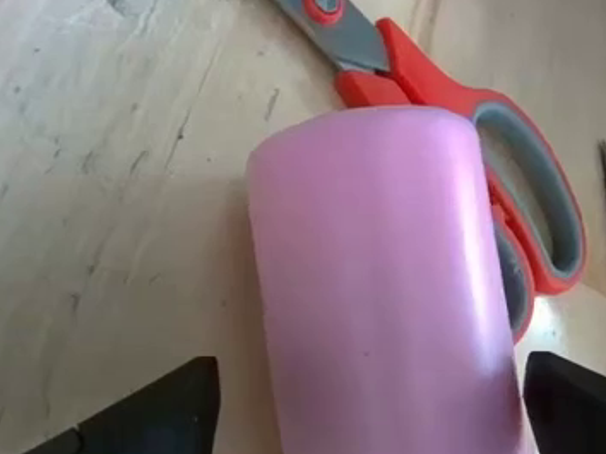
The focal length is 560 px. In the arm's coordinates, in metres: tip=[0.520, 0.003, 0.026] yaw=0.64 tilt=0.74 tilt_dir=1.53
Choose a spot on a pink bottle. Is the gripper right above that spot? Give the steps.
Pink bottle: at (396, 329)
Spot straight below the gripper: (385, 387)
Error right in the picture ~ -0.009 m
Error up in the picture ~ 0.009 m
Picture right, in the arm's axes = (cos(yaw), sin(yaw)) = (cos(0.64), sin(0.64)) = (0.802, 0.597)
Picture up, in the arm's axes = (-sin(yaw), cos(yaw)) = (-0.597, 0.802)
Move = error right * picture right + error up * picture up = -0.009 * (0.802, 0.597) + 0.009 * (-0.597, 0.802) = (-0.013, 0.002) m
Goal = tip + move = (0.520, 0.003) + (-0.013, 0.002) = (0.507, 0.005) m
Length of the move = sqrt((-0.013)**2 + 0.002**2) = 0.013 m
Lined up (within 0.02 m)? 0.013 < 0.02, so yes
